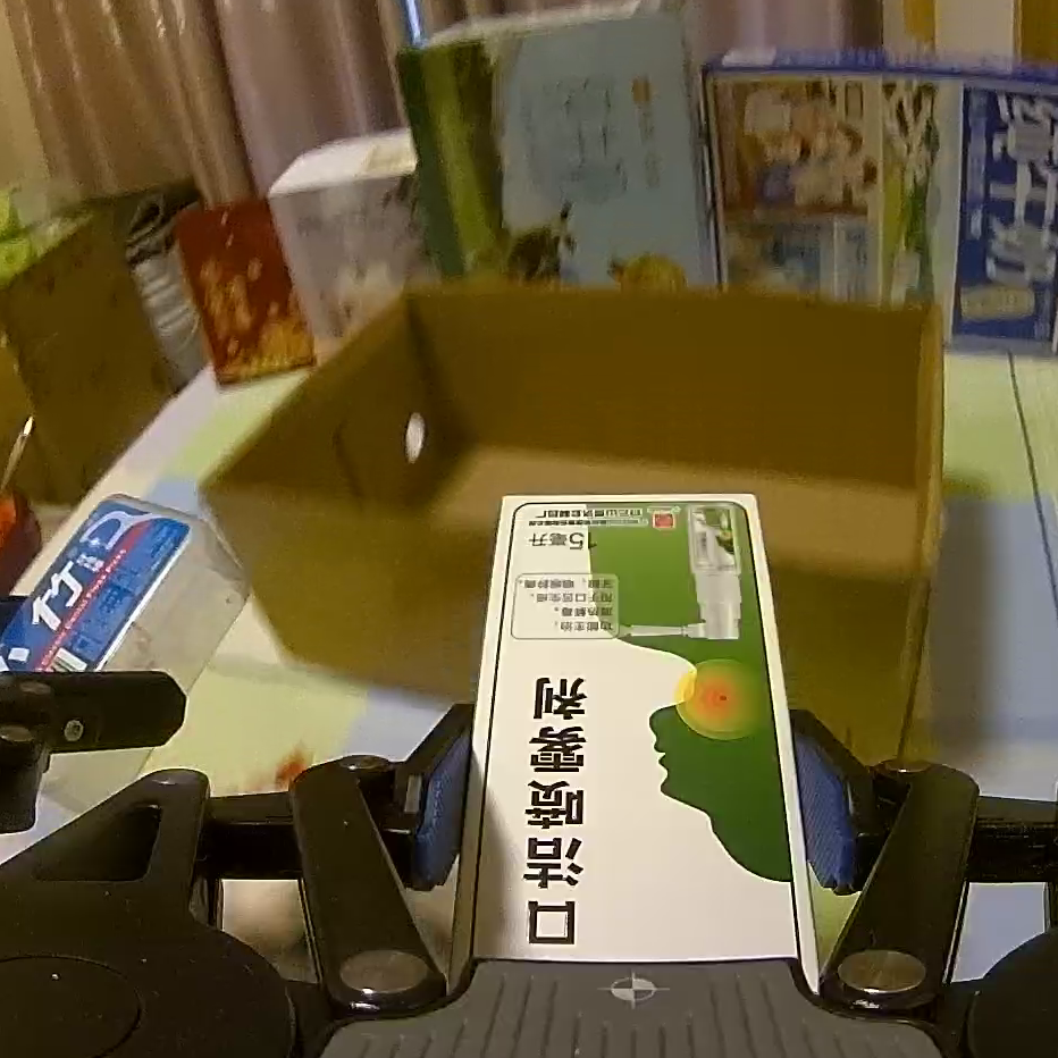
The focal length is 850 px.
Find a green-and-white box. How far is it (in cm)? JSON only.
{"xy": [674, 631], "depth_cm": 13.4}
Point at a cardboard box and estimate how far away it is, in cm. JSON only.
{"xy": [554, 129], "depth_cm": 54.0}
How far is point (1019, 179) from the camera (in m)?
0.526
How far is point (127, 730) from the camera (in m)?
0.163
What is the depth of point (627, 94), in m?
0.519
